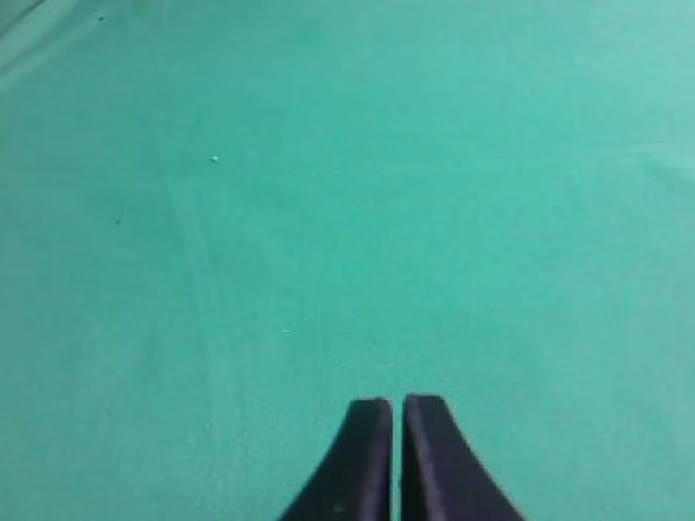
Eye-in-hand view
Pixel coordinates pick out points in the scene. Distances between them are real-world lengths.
Between the spot at pixel (651, 491) and the spot at pixel (616, 162), the distance is 192 mm.
Along the camera's viewing axis, the spot at pixel (625, 440) is 272 mm out.
When the spot at pixel (617, 339) and the spot at pixel (616, 162) are compared by distance to the camera, the closer is the spot at pixel (617, 339).
Seen from the camera, the spot at pixel (628, 143) lies at a depth of 407 mm.
Between the spot at pixel (651, 491) and the spot at pixel (164, 210), the nearer to the camera turns out to be the spot at pixel (651, 491).
The depth of the spot at pixel (137, 453) is 299 mm.
